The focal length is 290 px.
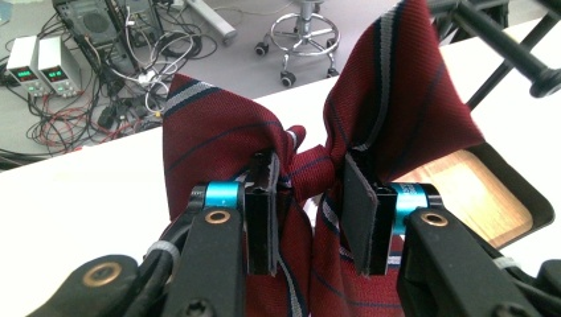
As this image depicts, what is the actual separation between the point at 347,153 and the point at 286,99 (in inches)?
11.47

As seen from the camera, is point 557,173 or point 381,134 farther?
point 557,173

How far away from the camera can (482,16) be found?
4.43 inches

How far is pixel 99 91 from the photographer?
1233 millimetres

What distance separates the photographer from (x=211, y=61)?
4.504 feet

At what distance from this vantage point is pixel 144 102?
3.947 feet

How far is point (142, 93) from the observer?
4.033 feet

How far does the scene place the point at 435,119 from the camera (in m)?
0.081

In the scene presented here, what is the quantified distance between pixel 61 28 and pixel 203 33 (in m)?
0.741

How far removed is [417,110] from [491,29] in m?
0.061

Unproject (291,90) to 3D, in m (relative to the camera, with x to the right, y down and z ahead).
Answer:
(0.015, -0.092, 0.388)

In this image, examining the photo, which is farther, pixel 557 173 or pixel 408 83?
pixel 557 173

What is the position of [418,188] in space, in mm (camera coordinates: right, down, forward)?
(37, 8, 78)

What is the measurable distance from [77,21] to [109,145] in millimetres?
1036

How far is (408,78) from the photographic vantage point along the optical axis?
81mm

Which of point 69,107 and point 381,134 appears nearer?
point 381,134

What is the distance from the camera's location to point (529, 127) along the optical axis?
13.25 inches
